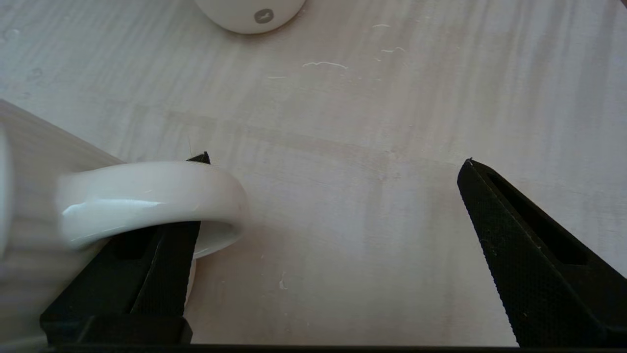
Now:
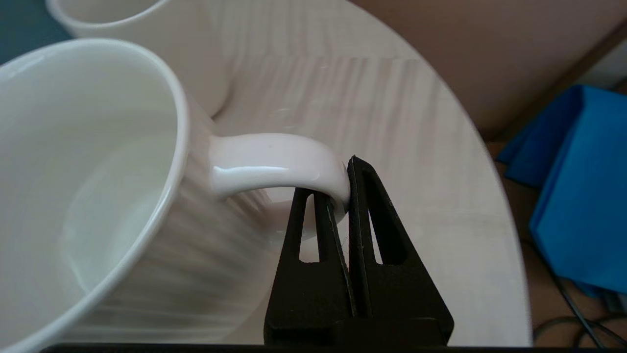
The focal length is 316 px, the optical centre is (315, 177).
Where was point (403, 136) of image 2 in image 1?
[557, 79]
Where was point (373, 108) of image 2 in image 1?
[514, 34]
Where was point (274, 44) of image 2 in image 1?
out of view
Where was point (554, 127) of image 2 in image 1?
out of view
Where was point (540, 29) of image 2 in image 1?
out of view
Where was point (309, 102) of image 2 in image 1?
[418, 18]
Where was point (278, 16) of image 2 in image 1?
out of view
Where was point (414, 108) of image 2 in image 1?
[576, 39]
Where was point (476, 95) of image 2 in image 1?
hidden
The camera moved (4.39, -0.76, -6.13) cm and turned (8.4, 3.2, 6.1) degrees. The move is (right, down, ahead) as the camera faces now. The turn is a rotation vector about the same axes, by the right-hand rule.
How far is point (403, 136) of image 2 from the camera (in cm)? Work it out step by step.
Same point in image 1: (557, 79)
Lens distortion: small
Corrected for the turn = (557, 79) rotated by (-8.4, -3.2, -6.1) degrees = (513, 108)
Disparity in x = 513 - 403 = 110 px
Pixels from centre = 513 - 315 = 198 px
Depth = (focal length * move right - pixels from centre * move ahead) / disparity = (316 * 4.39 - 198 * (-6.13)) / 110 = (1387.24 - (-1213.74)) / 110 = 2600.98 / 110 = 23.6 cm
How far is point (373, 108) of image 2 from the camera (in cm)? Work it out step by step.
Same point in image 1: (514, 34)
Lens distortion: small
Corrected for the turn = (514, 34) rotated by (-8.4, -3.2, -6.1) degrees = (468, 73)
Disparity in x = 468 - 373 = 95 px
Pixels from centre = 468 - 315 = 153 px
Depth = (focal length * move right - pixels from centre * move ahead) / disparity = (316 * 4.39 - 153 * (-6.13)) / 95 = (1387.24 - (-937.89)) / 95 = 2325.13 / 95 = 24.5 cm
